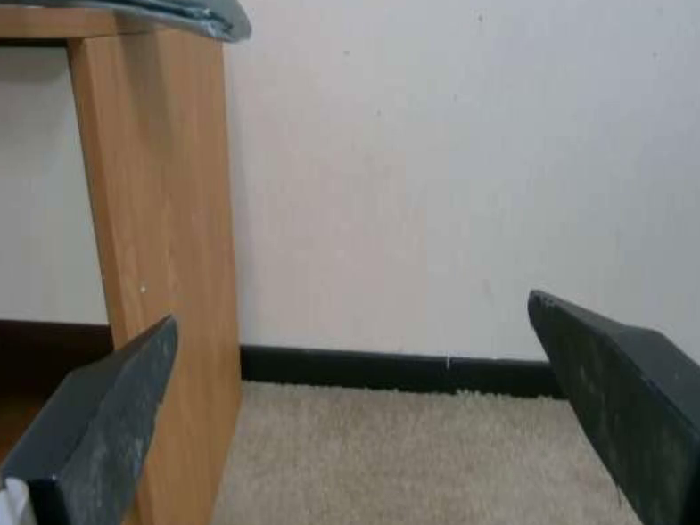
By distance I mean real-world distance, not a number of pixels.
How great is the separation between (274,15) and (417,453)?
518mm

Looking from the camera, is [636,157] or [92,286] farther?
[636,157]

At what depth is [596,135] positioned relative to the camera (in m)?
0.648

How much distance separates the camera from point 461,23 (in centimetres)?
59.4

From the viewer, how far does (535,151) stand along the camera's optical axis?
2.141 feet

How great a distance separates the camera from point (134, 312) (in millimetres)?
328

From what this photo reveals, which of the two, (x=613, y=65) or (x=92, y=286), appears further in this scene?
(x=613, y=65)

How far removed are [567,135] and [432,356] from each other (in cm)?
32.9

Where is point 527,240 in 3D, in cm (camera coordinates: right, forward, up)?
(27.6, 69.6, 2.6)

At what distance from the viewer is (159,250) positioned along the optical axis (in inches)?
14.64

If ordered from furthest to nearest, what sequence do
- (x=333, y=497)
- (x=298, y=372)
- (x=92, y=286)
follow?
(x=298, y=372) → (x=333, y=497) → (x=92, y=286)

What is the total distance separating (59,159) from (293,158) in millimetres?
387

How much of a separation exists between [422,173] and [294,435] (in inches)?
14.12

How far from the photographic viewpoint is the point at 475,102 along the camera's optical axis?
24.72 inches

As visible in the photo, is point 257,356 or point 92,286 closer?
point 92,286

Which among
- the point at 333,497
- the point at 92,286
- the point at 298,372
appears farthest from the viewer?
the point at 298,372

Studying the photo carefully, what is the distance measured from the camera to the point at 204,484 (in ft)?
1.688

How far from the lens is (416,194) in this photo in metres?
0.667

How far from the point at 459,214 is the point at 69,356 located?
634 millimetres

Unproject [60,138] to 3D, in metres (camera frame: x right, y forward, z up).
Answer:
(-0.191, 0.273, 0.061)

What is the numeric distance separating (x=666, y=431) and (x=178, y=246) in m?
0.408

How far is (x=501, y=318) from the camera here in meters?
0.740

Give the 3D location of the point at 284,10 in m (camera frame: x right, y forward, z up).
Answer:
(-0.089, 0.580, 0.253)
